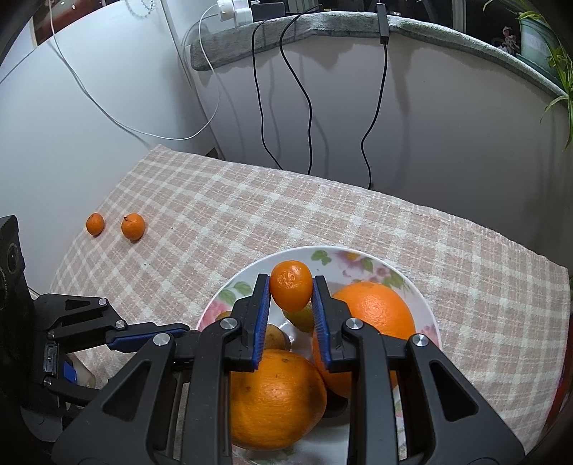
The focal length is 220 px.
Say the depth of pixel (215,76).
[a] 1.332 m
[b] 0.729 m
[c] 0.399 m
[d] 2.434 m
c
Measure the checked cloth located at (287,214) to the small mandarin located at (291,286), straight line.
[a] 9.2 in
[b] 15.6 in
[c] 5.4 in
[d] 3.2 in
c
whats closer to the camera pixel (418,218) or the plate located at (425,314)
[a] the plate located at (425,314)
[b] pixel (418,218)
a
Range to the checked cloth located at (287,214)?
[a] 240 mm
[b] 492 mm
a
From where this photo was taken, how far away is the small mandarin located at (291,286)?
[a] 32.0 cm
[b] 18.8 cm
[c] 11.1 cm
c
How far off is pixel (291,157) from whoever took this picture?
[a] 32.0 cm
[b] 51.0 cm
b
